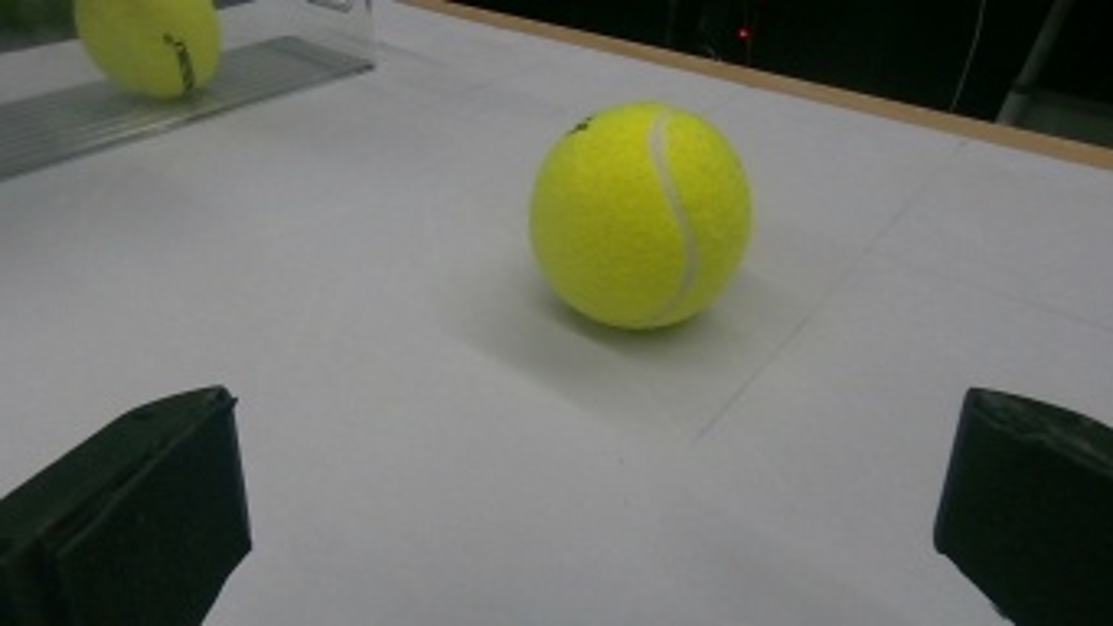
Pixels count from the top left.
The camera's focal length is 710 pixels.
The estimated width of the tennis ball at x=641, y=216 is 6.1 centimetres.
Relative to the camera, the tennis ball at x=641, y=216 sits at a depth of 18.5 centimetres.
